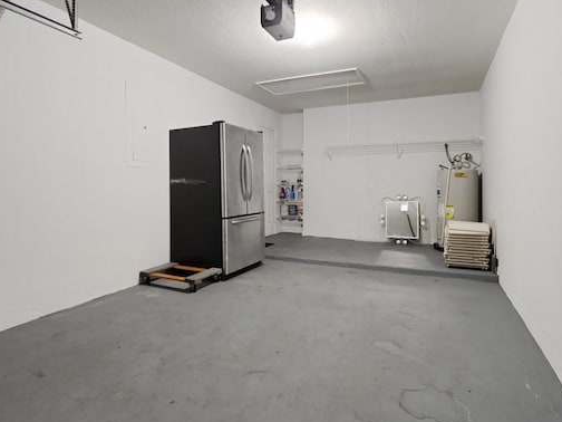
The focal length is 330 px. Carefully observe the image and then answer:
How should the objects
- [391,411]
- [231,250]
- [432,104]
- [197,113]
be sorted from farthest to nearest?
[432,104]
[197,113]
[231,250]
[391,411]

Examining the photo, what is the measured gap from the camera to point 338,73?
4.92 meters

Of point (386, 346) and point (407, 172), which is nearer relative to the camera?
point (386, 346)

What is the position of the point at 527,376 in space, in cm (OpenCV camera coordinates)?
(147, 99, 202)

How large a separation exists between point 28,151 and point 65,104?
0.59m

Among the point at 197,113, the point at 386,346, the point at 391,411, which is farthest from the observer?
the point at 197,113

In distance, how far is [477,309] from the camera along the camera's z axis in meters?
3.12

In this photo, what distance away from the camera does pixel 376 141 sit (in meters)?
6.68

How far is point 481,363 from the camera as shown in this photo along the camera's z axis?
7.15 ft

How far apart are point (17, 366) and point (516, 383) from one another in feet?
10.2

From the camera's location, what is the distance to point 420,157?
6.42 metres

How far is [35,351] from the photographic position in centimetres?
235

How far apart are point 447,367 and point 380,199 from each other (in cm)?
483

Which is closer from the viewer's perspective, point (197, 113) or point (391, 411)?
point (391, 411)

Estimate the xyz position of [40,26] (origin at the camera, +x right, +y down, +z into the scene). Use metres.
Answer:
(-2.15, -1.65, 2.94)

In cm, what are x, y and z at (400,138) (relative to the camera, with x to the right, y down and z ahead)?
(232, -139, 649)

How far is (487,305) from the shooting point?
323 cm

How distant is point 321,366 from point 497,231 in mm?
3096

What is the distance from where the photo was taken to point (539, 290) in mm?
2439

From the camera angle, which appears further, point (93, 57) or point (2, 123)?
point (93, 57)

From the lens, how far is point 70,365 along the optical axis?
7.06ft

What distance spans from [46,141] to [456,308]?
408 cm

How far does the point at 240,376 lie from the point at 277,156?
6.05 meters
